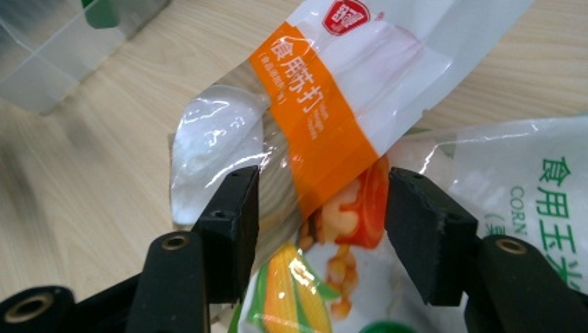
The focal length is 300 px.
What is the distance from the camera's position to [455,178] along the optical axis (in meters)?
0.16

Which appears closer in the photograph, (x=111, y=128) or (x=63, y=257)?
(x=63, y=257)

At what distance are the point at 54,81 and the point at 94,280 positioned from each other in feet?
0.78

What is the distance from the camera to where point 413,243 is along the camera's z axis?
3.18 inches

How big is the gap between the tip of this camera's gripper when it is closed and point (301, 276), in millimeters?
61

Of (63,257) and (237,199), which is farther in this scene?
(63,257)

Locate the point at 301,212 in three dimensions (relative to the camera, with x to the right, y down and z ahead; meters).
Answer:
(0.004, 0.023, 0.149)

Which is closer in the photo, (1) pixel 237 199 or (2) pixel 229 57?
(1) pixel 237 199

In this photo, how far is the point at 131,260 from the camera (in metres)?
0.20

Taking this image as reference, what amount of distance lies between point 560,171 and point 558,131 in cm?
2.6

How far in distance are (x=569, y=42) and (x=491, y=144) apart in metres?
0.09

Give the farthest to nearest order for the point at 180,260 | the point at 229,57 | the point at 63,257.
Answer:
the point at 229,57 → the point at 63,257 → the point at 180,260

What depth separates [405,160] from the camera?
168 mm

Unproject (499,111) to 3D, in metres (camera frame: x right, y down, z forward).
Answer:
(0.117, -0.031, 0.169)

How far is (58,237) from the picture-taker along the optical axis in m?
0.24

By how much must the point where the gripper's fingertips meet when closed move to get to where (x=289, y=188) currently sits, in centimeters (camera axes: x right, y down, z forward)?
(-1.1, 0.4, 3.4)

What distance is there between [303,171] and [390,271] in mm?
63

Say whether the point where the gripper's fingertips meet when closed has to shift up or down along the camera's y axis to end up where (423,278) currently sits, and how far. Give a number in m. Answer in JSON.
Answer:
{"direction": "down", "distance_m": 0.022}

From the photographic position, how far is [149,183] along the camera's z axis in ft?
0.77

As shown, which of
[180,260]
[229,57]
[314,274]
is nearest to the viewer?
[180,260]

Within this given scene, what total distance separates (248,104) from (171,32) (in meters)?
0.23

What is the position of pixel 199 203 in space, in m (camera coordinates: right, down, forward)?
(-0.051, 0.020, 0.163)

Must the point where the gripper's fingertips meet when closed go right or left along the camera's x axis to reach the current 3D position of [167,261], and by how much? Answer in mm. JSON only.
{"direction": "left", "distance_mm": 34}

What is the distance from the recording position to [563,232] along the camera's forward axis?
0.13 m

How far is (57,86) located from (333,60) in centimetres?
32.9

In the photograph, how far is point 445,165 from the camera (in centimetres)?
16.1

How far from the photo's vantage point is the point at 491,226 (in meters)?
0.14
